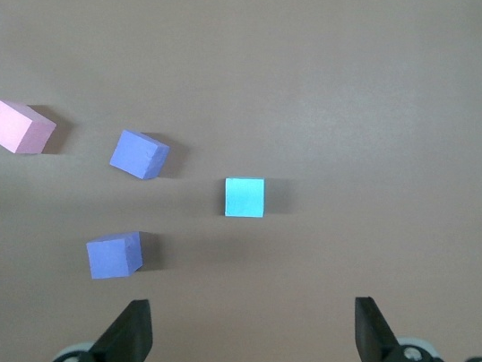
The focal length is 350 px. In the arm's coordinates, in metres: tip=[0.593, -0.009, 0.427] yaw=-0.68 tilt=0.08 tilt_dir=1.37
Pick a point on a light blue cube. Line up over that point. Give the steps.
Light blue cube: pixel (245, 198)
Where the gripper would land: (277, 199)
Error right in the image ≈ -0.047 m
Error up in the image ≈ 0.009 m
Image right, in the arm's axes = (cos(yaw), sin(yaw)) = (cos(-0.68), sin(-0.68)) = (0.778, -0.629)
Image up, in the arm's axes = (-sin(yaw), cos(yaw)) = (0.629, 0.778)
Move = error right × image right + error up × image up = -0.047 × (0.778, -0.629) + 0.009 × (0.629, 0.778) = (-0.031, 0.037) m
New position = tip + move = (0.593, -0.009) + (-0.031, 0.037) = (0.562, 0.028) m
Distance to move = √((-0.031)² + 0.037²) = 0.048 m
Already lined up (within 0.02 m)? 0.048 ≥ 0.02, so no
